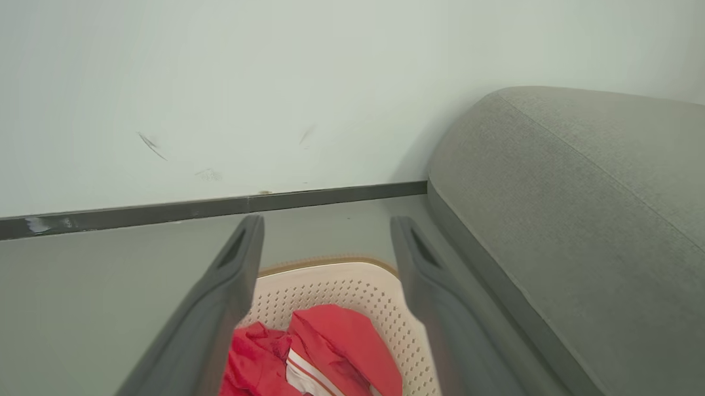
How far back from the lens is the spot at pixel (566,28)? Measure in centimeters. ~62.2 centimetres
How far back from the lens is the spot at pixel (82,235)? Measure in centimeters. ~51.0 centimetres
How far back from the lens is the spot at pixel (152,60)? Measure in centimeters. ~38.9 centimetres
How far back from the lens is the spot at pixel (152,74)? Measure in centimeters. ~40.2 centimetres
How far back from the lens is the spot at pixel (59,93)? Measure in centimeters. ~37.1 centimetres
